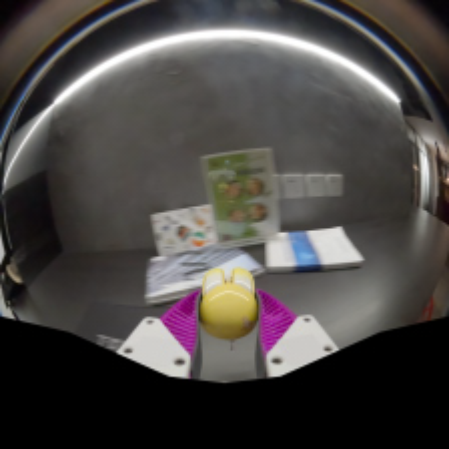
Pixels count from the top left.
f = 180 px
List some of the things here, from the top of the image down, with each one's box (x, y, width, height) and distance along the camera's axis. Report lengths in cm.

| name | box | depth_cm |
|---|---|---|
| green picture book | [202, 148, 77, 99] | 54.4 |
| white wall socket | [281, 174, 24, 24] | 61.7 |
| white wall socket | [307, 174, 20, 22] | 61.7 |
| white wall socket | [327, 174, 16, 22] | 61.6 |
| white wall socket | [273, 174, 10, 24] | 60.8 |
| white patterned card | [150, 204, 66, 53] | 61.2 |
| white paper stack | [265, 227, 100, 46] | 47.6 |
| white paper stack | [146, 247, 119, 58] | 45.3 |

